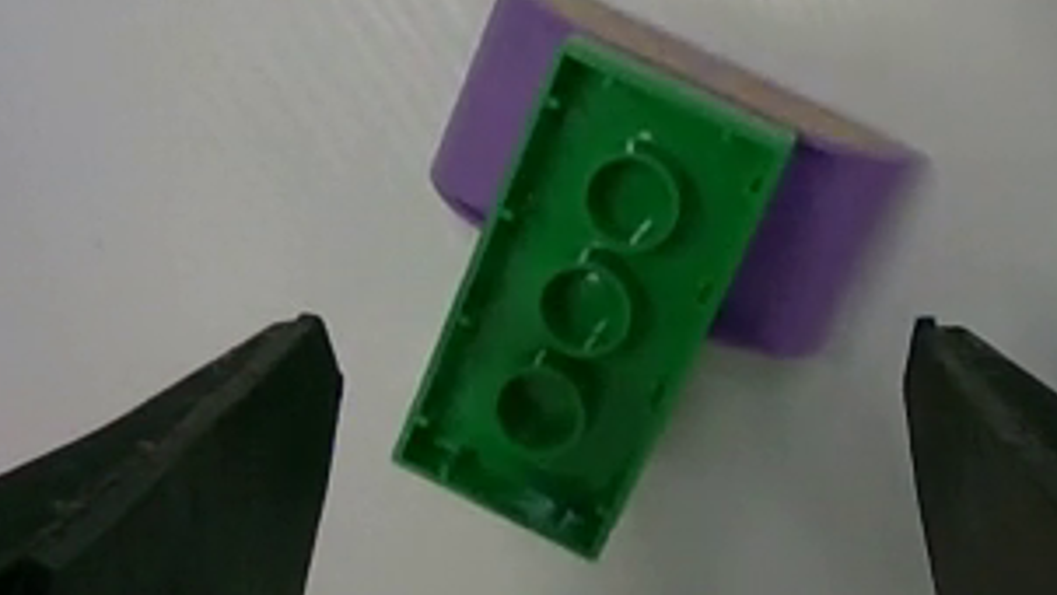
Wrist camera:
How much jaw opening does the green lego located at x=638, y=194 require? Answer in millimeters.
Somewhere near 31 mm.
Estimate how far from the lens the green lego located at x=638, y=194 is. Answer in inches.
Roughly 6.9 in.
